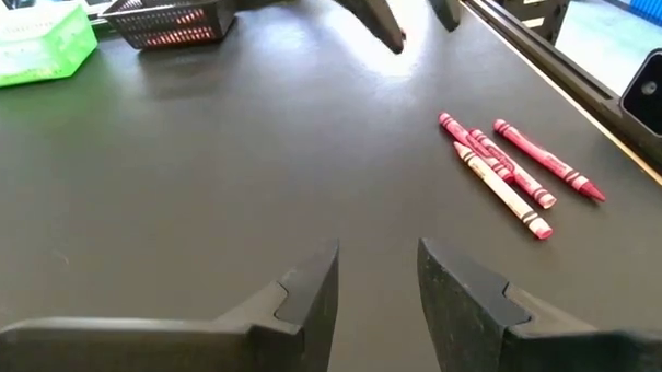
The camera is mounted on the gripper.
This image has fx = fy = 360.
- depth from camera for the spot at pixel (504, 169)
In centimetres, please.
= 23.5
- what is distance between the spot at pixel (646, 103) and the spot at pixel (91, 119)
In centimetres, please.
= 48.4
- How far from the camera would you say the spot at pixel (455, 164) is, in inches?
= 10.0
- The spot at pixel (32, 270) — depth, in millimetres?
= 239
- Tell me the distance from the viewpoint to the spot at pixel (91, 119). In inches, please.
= 14.7
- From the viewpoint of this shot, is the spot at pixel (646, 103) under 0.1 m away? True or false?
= False.
